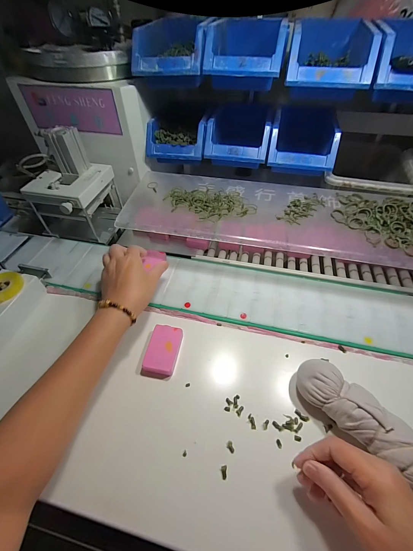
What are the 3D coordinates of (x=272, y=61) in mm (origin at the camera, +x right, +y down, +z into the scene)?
(101, -329, 381)

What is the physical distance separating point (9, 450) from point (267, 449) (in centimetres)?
26.5

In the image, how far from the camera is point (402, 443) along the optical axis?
0.838 feet

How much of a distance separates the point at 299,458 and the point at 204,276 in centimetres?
29.8

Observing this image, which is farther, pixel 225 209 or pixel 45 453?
pixel 225 209

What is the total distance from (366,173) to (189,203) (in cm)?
45.7

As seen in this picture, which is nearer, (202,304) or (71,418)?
(71,418)

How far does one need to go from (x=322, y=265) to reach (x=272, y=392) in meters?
0.279

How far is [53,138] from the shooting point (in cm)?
46.3

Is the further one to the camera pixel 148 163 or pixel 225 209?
pixel 148 163

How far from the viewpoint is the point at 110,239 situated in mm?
550

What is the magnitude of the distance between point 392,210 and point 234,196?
0.841 feet

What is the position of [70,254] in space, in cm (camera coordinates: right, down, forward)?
(-27.5, -4.3, 50.5)

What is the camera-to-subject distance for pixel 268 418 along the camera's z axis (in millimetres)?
317

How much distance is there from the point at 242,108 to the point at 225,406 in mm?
657

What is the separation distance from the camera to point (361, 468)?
0.706 feet

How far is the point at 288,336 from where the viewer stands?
1.281 feet

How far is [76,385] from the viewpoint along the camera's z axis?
274mm

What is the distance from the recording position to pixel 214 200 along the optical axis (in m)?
0.448

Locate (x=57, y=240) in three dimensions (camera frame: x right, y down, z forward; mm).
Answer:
(-323, -76, 541)

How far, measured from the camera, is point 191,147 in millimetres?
512

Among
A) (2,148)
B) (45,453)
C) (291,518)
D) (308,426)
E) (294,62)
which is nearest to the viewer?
(45,453)

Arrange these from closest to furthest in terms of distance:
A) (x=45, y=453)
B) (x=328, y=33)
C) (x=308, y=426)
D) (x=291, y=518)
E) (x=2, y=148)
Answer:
(x=45, y=453), (x=291, y=518), (x=308, y=426), (x=328, y=33), (x=2, y=148)
